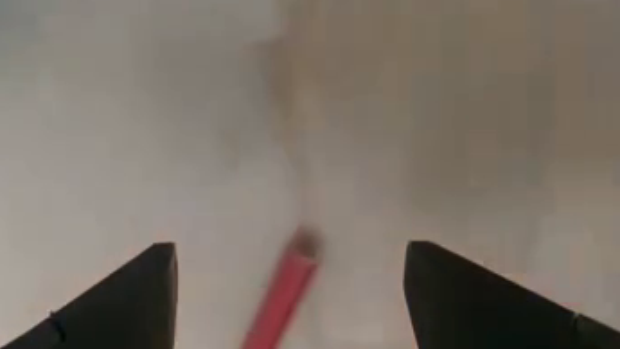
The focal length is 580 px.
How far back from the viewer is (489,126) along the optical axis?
121mm

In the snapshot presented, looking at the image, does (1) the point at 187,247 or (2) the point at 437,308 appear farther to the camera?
(1) the point at 187,247

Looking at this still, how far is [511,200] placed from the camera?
0.128 metres

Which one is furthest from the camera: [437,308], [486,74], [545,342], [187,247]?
[187,247]

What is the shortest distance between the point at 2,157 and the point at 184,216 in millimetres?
48

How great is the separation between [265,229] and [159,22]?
5.3 cm

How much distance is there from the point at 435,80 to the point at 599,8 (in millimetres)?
30

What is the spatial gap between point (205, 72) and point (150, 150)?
0.024 metres

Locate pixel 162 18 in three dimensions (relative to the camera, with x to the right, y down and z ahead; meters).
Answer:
(-0.031, -0.032, 0.118)

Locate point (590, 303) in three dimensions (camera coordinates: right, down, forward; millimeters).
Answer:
(62, 29, 138)

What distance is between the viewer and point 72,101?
5.03 inches

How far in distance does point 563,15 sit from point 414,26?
0.086ft

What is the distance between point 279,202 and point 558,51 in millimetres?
64

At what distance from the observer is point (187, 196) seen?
0.136 metres

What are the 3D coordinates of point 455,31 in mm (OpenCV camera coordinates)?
(27, -27, 114)

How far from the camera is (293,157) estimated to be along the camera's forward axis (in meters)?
0.129

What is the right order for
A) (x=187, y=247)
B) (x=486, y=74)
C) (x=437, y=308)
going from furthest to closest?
(x=187, y=247) → (x=486, y=74) → (x=437, y=308)

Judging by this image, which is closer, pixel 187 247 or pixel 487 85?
pixel 487 85

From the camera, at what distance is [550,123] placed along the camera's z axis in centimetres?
12.0

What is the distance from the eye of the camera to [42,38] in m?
0.122

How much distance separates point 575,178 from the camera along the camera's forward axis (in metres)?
0.125

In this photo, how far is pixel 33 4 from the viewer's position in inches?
4.67
